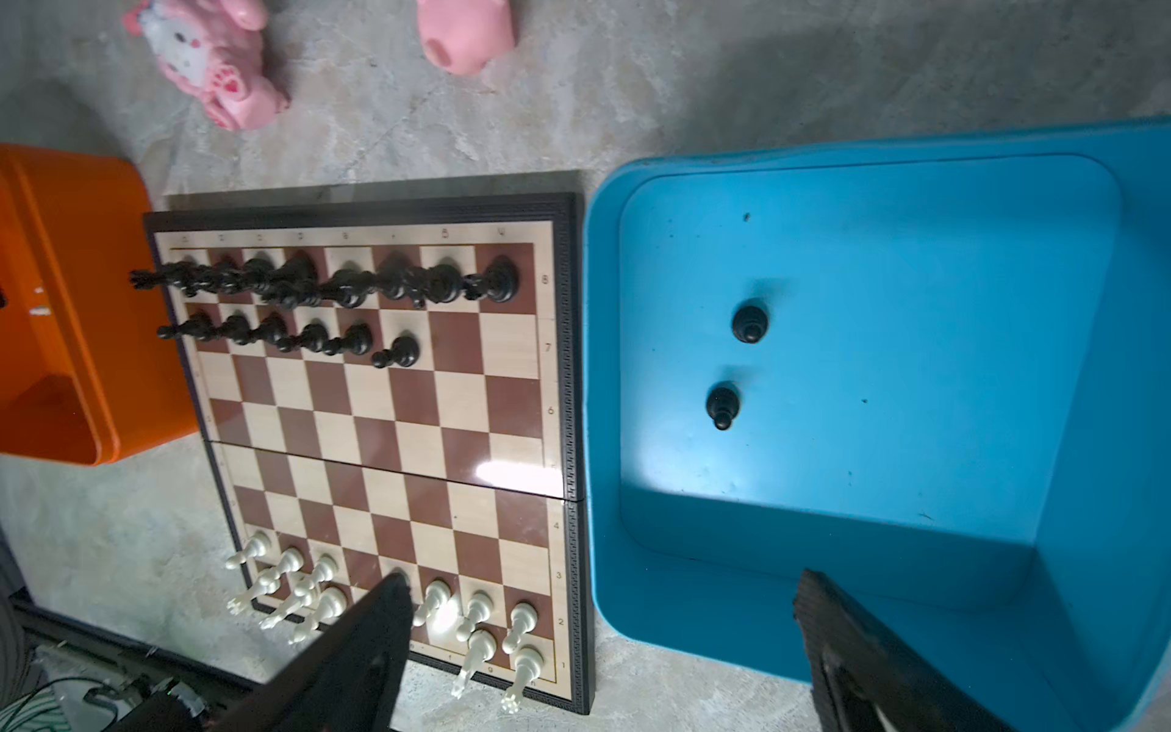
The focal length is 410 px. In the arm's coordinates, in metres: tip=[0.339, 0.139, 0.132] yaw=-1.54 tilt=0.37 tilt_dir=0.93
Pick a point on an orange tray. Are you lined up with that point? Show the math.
Orange tray: at (111, 390)
Going straight down, the gripper lands at: (667, 409)
Gap right in the picture: about -0.341 m
Gap up in the picture: about -0.007 m, ignoring height (the point only appears above the landing spot because of the viewpoint)
Picture right, in the arm's axes = (cos(yaw), sin(yaw)) = (cos(-1.54), sin(-1.54)) = (0.031, -1.000)
Picture up, in the arm's axes = (-sin(yaw), cos(yaw)) = (1.000, 0.031)
Move = gap right * picture right + gap up * picture up = -0.341 * (0.031, -1.000) + (-0.007) * (1.000, 0.031) = (-0.018, 0.341) m
New position = tip + move = (0.339, 0.139) + (-0.018, 0.341) = (0.321, 0.480) m
Distance to move = sqrt((-0.018)^2 + 0.341^2) = 0.341 m
Lined up (within 0.02 m)? 0.341 >= 0.02, so no
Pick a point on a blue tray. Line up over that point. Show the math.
Blue tray: at (937, 459)
Going straight down, the gripper lands at: (667, 409)
Gap right in the picture: about 0.117 m
Gap up in the picture: about -0.010 m
Picture right, in the arm's axes = (cos(yaw), sin(yaw)) = (cos(-1.54), sin(-1.54)) = (0.031, -1.000)
Picture up, in the arm's axes = (-sin(yaw), cos(yaw)) = (1.000, 0.031)
Move = gap right * picture right + gap up * picture up = 0.117 * (0.031, -1.000) + (-0.010) * (1.000, 0.031) = (-0.006, -0.117) m
New position = tip + move = (0.339, 0.139) + (-0.006, -0.117) = (0.333, 0.022) m
Distance to move = sqrt((-0.006)^2 + (-0.117)^2) = 0.117 m
Lined up before moving (within 0.02 m)? 0.117 >= 0.02, so no
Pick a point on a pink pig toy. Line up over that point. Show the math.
Pink pig toy: at (465, 28)
Going straight down, the gripper lands at: (667, 409)
Gap right in the picture: about -0.086 m
Gap up in the picture: about 0.155 m
Picture right, in the arm's axes = (cos(yaw), sin(yaw)) = (cos(-1.54), sin(-1.54)) = (0.031, -1.000)
Picture up, in the arm's axes = (-sin(yaw), cos(yaw)) = (1.000, 0.031)
Move = gap right * picture right + gap up * picture up = -0.086 * (0.031, -1.000) + 0.155 * (1.000, 0.031) = (0.152, 0.091) m
New position = tip + move = (0.339, 0.139) + (0.152, 0.091) = (0.491, 0.230) m
Distance to move = sqrt(0.152^2 + 0.091^2) = 0.177 m
Lined up before moving (within 0.02 m)? 0.177 >= 0.02, so no
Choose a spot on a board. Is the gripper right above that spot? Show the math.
Board: at (412, 471)
Going straight down, the gripper lands at: (667, 409)
Gap right in the picture: about -0.149 m
Gap up in the picture: about -0.048 m
Picture right, in the arm's axes = (cos(yaw), sin(yaw)) = (cos(-1.54), sin(-1.54)) = (0.031, -1.000)
Picture up, in the arm's axes = (-sin(yaw), cos(yaw)) = (1.000, 0.031)
Move = gap right * picture right + gap up * picture up = -0.149 * (0.031, -1.000) + (-0.048) * (1.000, 0.031) = (-0.053, 0.148) m
New position = tip + move = (0.339, 0.139) + (-0.053, 0.148) = (0.286, 0.287) m
Distance to move = sqrt((-0.053)^2 + 0.148^2) = 0.157 m
Lined up (within 0.02 m)? 0.157 >= 0.02, so no
